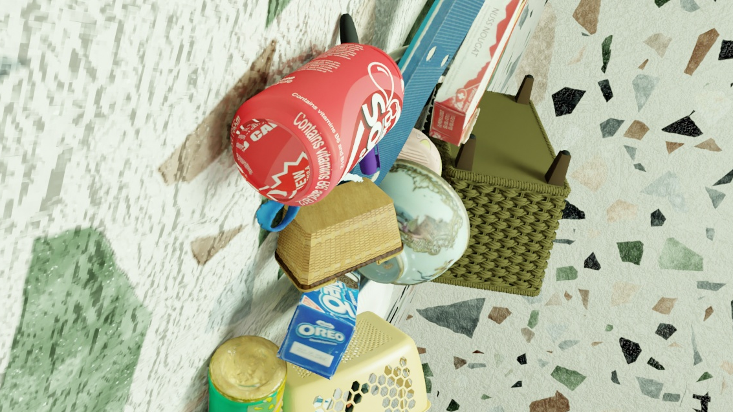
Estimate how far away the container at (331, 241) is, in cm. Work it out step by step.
Edge pixels: (275, 259), (394, 208)
Real span: about 11.9 cm
Span in the image = sqrt((394 - 275)^2 + (259 - 208)^2) = 129 px
Focal length: about 590 px
Distance from the camera = focal length * real span / span in the image = 590 * 11.9 / 129 = 54.4 cm
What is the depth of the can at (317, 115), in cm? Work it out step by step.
Edge pixels: (383, 51), (250, 184)
Real span: about 13.0 cm
Span in the image = sqrt((383 - 250)^2 + (184 - 51)^2) = 188 px
Distance from the camera = focal length * real span / span in the image = 590 * 13.0 / 188 = 40.8 cm
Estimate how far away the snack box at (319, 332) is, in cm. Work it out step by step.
Edge pixels: (351, 272), (310, 371)
Real span: about 11.2 cm
Span in the image = sqrt((351 - 310)^2 + (371 - 272)^2) = 107 px
Distance from the camera = focal length * real span / span in the image = 590 * 11.2 / 107 = 61.8 cm
